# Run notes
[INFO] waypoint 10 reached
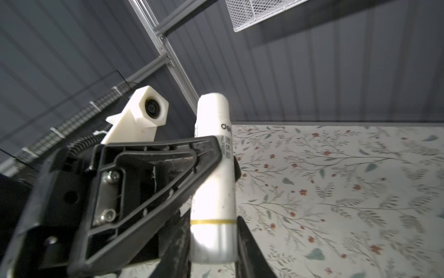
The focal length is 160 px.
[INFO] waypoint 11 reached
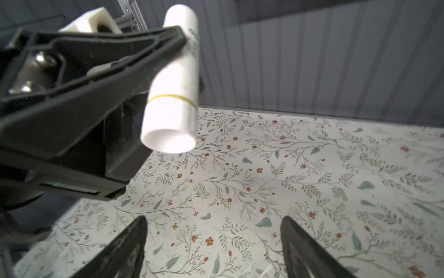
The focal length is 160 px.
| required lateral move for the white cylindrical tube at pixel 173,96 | Left |
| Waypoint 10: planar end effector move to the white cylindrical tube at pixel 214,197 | Right: 0 centimetres / up: 3 centimetres |
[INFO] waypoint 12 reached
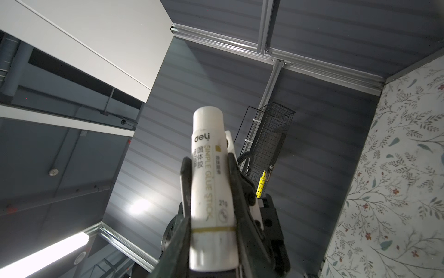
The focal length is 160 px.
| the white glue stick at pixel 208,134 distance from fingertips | 5 centimetres |
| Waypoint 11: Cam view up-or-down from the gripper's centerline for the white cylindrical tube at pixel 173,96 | Up |
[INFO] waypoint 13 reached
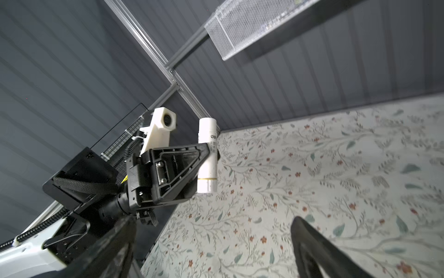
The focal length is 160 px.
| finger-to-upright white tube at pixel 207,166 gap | 10 centimetres |
